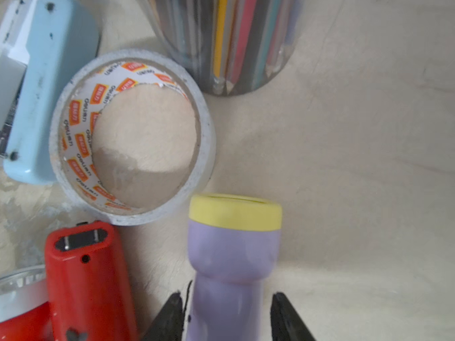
If this image were projected onto a see-through screen, is the tape roll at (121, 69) on the left or right for viewers behind the screen?

Right

Would the tape roll have to move rightward in the picture to reach its centre?

Yes

